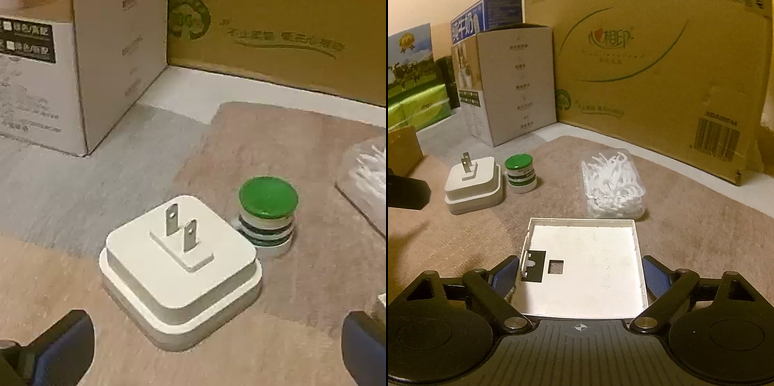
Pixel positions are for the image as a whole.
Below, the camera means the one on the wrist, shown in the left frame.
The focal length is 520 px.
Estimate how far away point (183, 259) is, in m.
0.225
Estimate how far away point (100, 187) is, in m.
0.300
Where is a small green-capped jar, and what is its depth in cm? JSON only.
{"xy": [267, 216], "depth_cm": 25.3}
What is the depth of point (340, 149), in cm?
34.4
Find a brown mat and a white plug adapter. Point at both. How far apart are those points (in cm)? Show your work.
Brown mat: at (289, 143), depth: about 34.3 cm
White plug adapter: at (182, 271), depth: about 22.5 cm
Offset in the image plane: about 9.2 cm
Depth offset = 34.3 - 22.5 = 11.8 cm
Total distance = sqrt(offset in the image plane^2 + depth offset^2) = sqrt(9.2^2 + 11.8^2) = 15.0 cm
